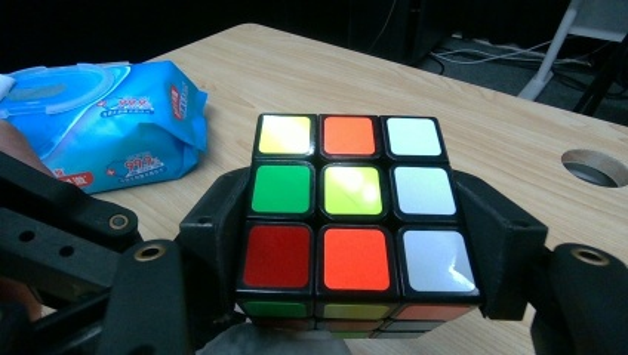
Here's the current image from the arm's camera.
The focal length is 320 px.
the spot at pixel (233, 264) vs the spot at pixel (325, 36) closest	The spot at pixel (233, 264)
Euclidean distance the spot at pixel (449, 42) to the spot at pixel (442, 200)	84 inches
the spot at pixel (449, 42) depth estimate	75 inches
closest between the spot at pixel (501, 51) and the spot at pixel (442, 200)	The spot at pixel (442, 200)
